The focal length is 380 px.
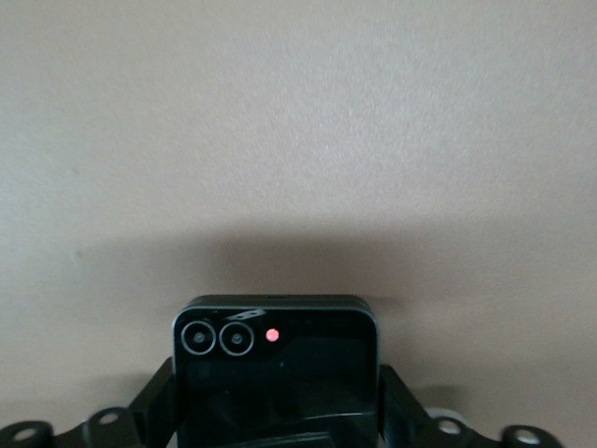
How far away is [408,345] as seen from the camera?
0.141 m

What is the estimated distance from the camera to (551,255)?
134 millimetres

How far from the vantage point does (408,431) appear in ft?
0.345

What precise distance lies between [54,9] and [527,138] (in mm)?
176

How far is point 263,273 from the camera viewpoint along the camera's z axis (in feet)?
0.468

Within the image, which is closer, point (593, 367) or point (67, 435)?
point (67, 435)

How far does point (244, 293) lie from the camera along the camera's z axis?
14.4 cm

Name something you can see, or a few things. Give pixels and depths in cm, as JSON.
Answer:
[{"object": "small folded phone", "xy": [276, 383], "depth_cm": 13.0}]

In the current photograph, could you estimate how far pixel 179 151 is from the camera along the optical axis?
0.141m

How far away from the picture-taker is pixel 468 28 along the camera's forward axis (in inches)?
5.14

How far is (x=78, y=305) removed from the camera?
0.487 feet

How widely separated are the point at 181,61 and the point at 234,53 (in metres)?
0.020

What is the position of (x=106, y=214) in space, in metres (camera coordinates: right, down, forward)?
(-0.073, -0.003, 0.145)

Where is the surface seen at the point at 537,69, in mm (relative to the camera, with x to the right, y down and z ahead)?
(83, -54, 130)

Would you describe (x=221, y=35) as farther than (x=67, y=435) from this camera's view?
Yes

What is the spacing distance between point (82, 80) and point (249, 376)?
4.85 inches

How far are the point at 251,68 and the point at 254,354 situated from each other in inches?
3.95
